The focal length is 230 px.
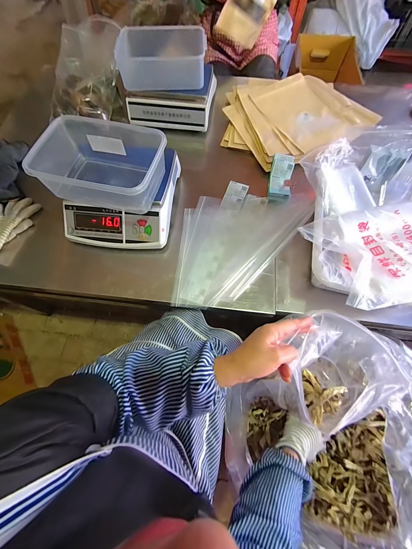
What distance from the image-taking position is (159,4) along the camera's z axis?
3.983 feet

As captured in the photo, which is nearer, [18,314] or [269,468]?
[269,468]

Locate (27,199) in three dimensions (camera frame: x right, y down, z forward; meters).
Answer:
(-0.542, -0.227, 0.701)

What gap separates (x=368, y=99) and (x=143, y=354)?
7.818ft

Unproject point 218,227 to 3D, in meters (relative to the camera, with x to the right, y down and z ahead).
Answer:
(0.036, -0.138, 0.672)

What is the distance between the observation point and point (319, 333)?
0.425 m

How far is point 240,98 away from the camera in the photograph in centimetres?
85.1

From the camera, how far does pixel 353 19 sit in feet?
4.829

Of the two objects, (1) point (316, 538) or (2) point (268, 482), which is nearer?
(2) point (268, 482)

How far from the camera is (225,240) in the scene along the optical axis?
651 mm

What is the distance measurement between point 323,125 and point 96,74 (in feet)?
2.845

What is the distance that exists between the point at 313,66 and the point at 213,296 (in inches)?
58.36

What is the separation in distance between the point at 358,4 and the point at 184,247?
2.074 meters

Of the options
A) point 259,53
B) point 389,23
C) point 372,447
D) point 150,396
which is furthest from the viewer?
point 389,23

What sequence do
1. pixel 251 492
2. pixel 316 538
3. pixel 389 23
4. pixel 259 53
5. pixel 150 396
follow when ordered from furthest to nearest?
pixel 389 23, pixel 259 53, pixel 316 538, pixel 251 492, pixel 150 396

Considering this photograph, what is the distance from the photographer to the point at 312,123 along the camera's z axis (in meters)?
0.822

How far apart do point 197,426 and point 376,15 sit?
240.8 centimetres

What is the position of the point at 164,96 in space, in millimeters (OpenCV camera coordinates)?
(-136, -589, 765)

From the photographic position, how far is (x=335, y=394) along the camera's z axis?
1.514 feet

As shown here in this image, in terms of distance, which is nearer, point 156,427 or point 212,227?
point 156,427

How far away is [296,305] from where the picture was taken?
584mm

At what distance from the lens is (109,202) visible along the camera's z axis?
644 millimetres

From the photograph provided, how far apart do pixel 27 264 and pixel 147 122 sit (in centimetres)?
62.1
